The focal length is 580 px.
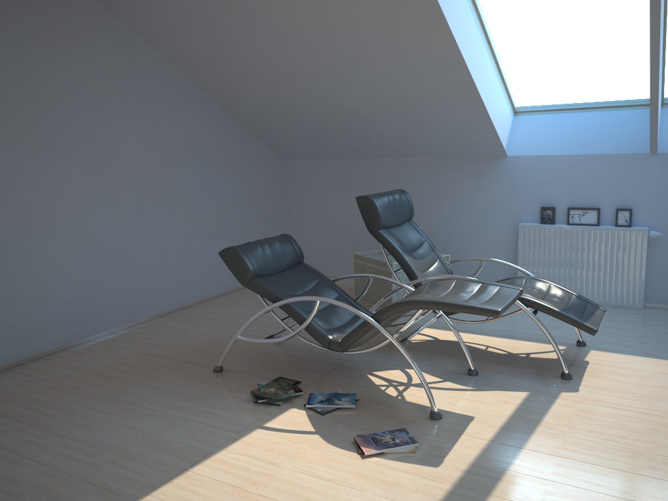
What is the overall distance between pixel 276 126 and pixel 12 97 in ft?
9.39

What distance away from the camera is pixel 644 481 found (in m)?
2.78

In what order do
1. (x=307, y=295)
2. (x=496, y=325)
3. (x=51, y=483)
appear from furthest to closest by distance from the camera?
(x=496, y=325) > (x=307, y=295) > (x=51, y=483)

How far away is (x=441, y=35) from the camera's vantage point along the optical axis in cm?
448

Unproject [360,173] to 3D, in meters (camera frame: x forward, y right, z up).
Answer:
(7.04, 0.32, 0.93)

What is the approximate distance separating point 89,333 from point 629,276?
201 inches

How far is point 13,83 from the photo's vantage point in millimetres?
4430

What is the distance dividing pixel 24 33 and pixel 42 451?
316 centimetres

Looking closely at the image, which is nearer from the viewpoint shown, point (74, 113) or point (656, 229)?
point (74, 113)

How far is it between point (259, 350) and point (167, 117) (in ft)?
8.56

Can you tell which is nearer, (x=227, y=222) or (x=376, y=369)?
(x=376, y=369)

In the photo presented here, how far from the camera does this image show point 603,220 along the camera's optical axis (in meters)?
5.78

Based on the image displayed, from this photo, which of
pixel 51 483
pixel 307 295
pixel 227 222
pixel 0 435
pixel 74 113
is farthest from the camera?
pixel 227 222

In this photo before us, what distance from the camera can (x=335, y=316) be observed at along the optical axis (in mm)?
4231

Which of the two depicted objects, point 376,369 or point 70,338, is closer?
point 376,369

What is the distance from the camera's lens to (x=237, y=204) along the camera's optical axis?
22.4 feet

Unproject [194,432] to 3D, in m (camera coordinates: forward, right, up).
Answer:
(3.41, -0.82, -1.07)

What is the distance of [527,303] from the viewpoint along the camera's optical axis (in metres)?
4.12

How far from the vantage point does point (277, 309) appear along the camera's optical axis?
19.7 feet

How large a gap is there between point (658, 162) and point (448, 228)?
217 centimetres

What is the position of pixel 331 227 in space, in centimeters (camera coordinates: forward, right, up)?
(737, -3, 29)

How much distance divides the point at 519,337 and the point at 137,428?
10.3 feet

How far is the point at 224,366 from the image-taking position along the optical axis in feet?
14.6
